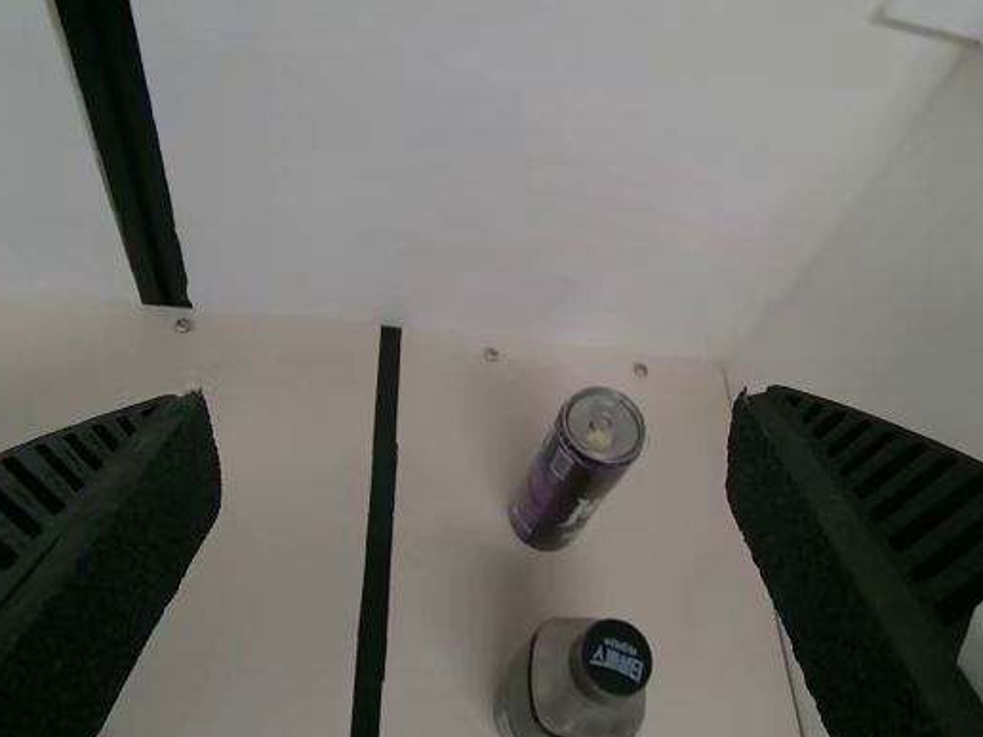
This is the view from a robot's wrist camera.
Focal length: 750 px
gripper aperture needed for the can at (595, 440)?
2.0 inches
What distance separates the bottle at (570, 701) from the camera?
15.4 inches
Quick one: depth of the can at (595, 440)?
18.3 inches
